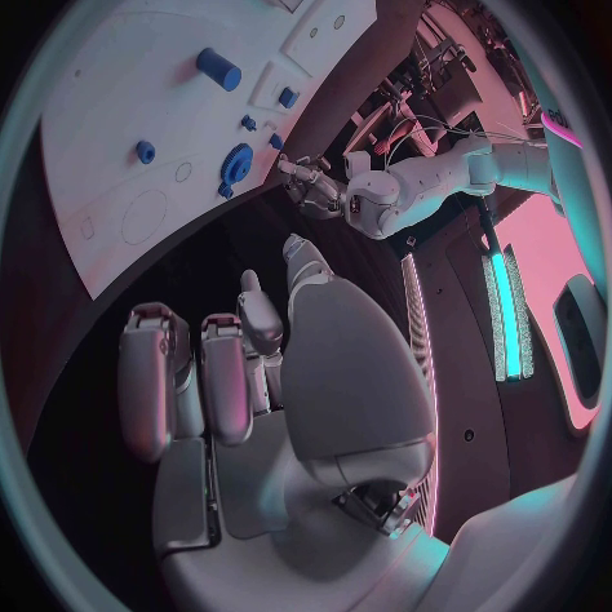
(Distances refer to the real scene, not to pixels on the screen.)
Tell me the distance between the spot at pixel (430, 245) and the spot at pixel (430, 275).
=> about 58 centimetres
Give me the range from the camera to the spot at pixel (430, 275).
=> about 190 centimetres
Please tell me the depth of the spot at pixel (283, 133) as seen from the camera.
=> about 28 centimetres
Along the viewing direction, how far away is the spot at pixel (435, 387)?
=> about 115 centimetres
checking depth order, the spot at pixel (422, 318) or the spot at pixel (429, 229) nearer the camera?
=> the spot at pixel (422, 318)
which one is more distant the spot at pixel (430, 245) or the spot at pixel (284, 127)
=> the spot at pixel (430, 245)
